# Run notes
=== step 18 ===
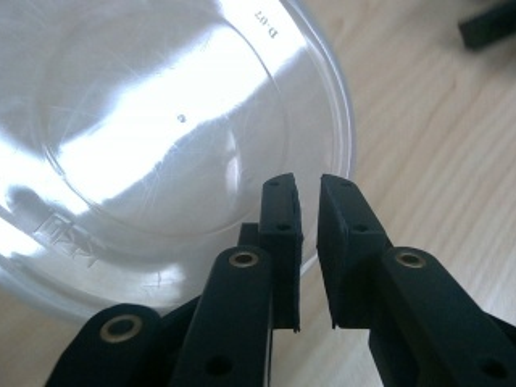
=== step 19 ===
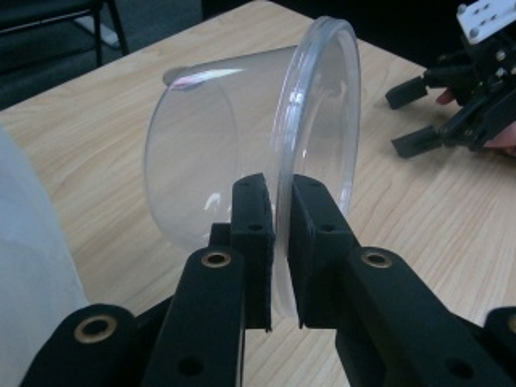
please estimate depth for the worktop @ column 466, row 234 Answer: 31 cm
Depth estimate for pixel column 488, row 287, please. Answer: 28 cm
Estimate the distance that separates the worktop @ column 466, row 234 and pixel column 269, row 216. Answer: 28 cm
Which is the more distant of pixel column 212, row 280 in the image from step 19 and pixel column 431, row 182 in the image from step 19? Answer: pixel column 431, row 182 in the image from step 19
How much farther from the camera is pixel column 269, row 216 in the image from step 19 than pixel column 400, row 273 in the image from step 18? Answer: 2 cm
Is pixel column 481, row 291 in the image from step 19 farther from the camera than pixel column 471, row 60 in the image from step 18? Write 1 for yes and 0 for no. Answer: 1
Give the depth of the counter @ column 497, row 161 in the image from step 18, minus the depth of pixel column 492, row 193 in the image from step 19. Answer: -15 cm
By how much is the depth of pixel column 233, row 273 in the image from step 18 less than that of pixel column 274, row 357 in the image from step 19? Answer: 16 cm
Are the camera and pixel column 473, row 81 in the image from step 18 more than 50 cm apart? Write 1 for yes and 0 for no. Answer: 0
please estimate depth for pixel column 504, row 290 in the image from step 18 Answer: 15 cm
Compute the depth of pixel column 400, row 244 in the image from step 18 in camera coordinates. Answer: 16 cm
